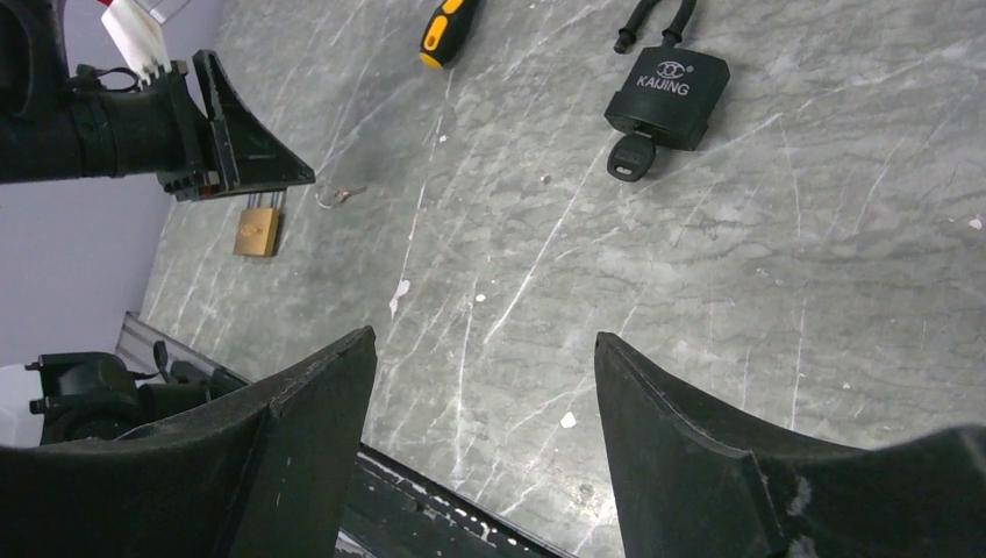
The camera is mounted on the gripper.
Input: If a hook dragged the black padlock horizontally until it reached the nearer side edge of the picture, would it move left or right?
Output: Right
Input: Bucketing x into two bins where bin 0 is the right half, which does the black padlock fall in, column 1 or column 0?
Output: Column 0
